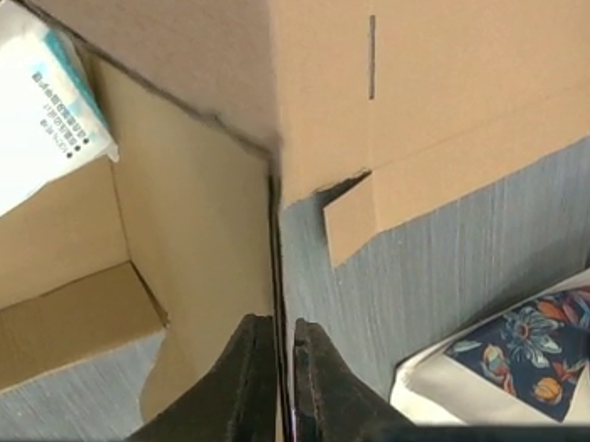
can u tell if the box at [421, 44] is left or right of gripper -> Should be right.
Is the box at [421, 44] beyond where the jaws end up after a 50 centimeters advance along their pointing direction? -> No.
